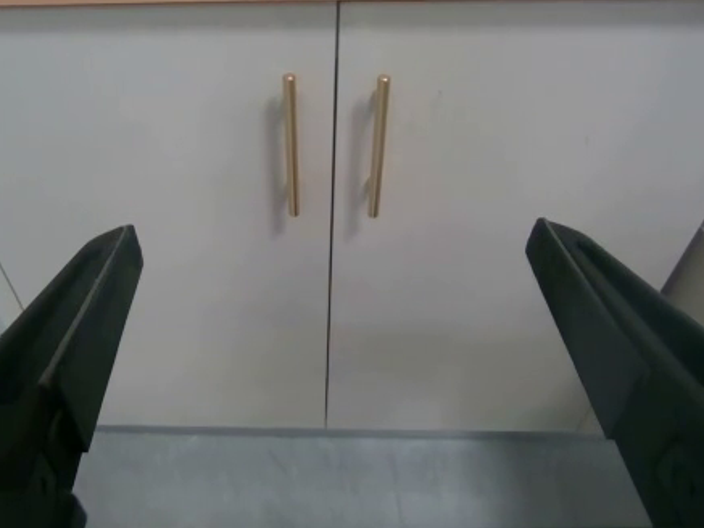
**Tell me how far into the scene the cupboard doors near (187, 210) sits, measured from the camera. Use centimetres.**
Its depth is about 55.2 centimetres.

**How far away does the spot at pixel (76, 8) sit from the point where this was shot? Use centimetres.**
About 40.3 centimetres from the camera.

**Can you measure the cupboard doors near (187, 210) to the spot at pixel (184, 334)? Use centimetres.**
Around 21.2 centimetres, point to point.

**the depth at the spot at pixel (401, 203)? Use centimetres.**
It's roughly 56.5 centimetres from the lens.

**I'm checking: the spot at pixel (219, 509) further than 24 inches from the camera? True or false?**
true

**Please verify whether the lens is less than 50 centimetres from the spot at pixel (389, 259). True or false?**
false

